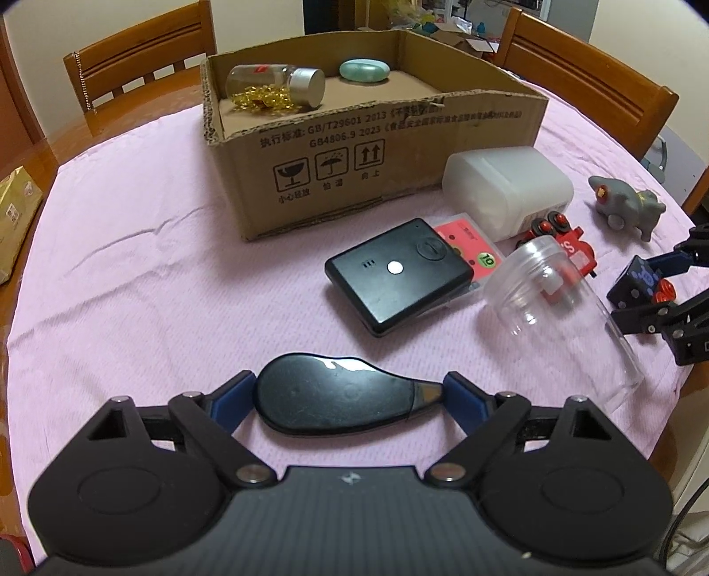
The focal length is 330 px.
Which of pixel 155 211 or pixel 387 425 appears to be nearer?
pixel 387 425

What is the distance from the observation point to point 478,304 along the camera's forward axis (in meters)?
0.181

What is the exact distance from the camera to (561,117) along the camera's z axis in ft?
1.107

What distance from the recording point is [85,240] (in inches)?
8.21

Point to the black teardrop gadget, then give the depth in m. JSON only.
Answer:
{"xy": [341, 395], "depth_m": 0.136}

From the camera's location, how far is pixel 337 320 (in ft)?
0.573

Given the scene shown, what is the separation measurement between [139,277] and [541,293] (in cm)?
23.7

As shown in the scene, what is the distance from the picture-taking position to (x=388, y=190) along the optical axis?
21.5 centimetres

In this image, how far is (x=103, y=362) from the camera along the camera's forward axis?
154 millimetres

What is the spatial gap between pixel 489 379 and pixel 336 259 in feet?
0.333

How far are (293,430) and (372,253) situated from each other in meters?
0.097

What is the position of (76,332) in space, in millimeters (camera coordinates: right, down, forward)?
(-183, 23, 163)

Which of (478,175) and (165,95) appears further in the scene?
(165,95)

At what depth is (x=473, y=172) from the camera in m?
0.190

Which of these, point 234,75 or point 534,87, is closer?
point 234,75

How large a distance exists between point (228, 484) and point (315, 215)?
0.577 feet

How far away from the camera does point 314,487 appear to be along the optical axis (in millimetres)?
56

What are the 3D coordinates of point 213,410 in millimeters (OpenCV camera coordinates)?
(-48, 39, 103)
